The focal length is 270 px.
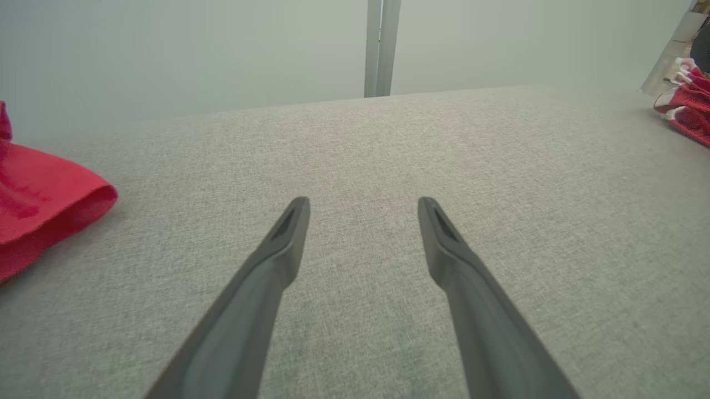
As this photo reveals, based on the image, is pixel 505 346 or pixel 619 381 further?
pixel 619 381

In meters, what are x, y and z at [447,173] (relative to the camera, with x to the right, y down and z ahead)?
(0.076, -0.015, 0.222)

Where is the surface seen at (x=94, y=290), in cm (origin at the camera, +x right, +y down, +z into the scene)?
(-13.7, 5.3, 13.7)

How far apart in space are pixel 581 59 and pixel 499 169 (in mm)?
895

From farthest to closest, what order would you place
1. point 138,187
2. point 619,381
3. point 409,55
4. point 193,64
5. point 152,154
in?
point 409,55
point 193,64
point 152,154
point 138,187
point 619,381

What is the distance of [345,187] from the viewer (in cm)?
20.5

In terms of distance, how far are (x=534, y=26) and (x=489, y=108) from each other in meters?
0.580

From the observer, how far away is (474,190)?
206mm

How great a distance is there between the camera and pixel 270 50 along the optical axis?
21.96 inches

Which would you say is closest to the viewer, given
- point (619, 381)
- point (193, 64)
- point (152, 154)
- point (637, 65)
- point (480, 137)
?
point (619, 381)

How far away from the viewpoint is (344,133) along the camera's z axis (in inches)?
10.68

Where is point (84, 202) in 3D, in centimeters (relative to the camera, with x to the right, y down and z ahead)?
(-16.1, 0.7, 15.4)

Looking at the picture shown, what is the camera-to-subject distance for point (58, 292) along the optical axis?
13.5cm

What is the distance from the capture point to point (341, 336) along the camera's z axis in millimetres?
127

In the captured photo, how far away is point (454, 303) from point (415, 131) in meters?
0.229

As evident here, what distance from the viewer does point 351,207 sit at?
18.9cm

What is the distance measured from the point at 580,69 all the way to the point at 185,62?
109.0 cm

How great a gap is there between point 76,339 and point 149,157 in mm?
161

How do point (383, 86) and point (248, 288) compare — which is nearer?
point (248, 288)

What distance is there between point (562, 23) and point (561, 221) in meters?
0.830

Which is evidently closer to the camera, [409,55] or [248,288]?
[248,288]

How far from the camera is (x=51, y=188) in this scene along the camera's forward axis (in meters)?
0.148

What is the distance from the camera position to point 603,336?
131mm
